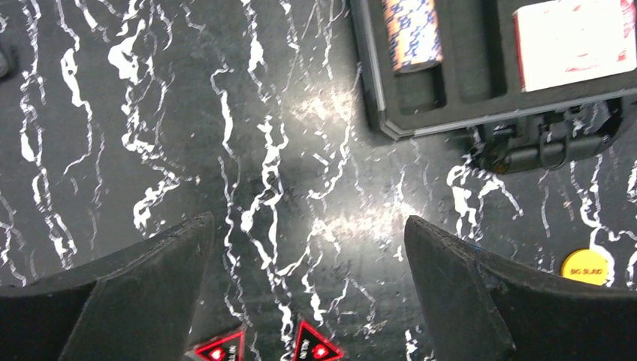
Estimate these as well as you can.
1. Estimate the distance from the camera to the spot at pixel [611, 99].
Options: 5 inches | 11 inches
11 inches
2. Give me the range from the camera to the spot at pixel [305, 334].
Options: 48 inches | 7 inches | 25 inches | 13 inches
13 inches
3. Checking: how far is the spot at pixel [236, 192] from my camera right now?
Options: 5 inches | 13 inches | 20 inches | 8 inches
13 inches
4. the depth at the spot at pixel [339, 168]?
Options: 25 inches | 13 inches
13 inches
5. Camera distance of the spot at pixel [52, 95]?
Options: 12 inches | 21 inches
12 inches
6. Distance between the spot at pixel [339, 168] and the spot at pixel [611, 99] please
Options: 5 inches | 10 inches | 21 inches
10 inches
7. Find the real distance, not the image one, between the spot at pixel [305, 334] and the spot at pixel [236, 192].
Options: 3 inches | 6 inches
6 inches
